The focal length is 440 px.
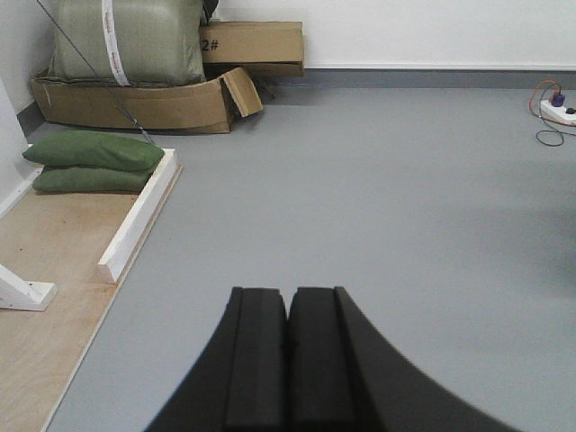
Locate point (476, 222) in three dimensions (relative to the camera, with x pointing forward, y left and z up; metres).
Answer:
(1.544, -0.653, -0.071)

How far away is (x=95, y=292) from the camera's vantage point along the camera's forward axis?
131.4 centimetres

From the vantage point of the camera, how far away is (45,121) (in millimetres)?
2271

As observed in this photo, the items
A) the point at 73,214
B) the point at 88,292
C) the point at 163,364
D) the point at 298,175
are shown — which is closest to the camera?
the point at 163,364

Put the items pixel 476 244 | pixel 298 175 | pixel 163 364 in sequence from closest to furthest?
pixel 163 364, pixel 476 244, pixel 298 175

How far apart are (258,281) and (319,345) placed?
1246 mm

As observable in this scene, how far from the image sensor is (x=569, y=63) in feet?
7.649

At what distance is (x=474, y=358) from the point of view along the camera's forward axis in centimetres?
111.9

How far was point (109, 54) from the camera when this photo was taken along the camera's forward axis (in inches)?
73.63

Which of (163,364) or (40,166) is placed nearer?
(163,364)

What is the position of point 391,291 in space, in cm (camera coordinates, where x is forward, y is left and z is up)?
(130.0, -30.5, -26.0)

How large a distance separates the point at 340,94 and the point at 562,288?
1.516 m

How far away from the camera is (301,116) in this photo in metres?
2.241

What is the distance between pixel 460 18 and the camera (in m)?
2.246

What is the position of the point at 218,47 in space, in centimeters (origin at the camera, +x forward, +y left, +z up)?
(214.4, 33.3, 74.7)

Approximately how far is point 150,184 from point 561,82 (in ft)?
7.132

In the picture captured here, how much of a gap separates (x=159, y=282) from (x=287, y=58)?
1.258 m

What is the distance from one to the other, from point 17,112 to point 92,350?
1433mm

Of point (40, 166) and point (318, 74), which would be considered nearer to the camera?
point (40, 166)

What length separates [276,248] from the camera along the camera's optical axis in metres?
1.460

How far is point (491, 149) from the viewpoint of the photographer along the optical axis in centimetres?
193.2

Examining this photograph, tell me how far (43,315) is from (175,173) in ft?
2.455

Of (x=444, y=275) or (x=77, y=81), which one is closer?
(x=444, y=275)
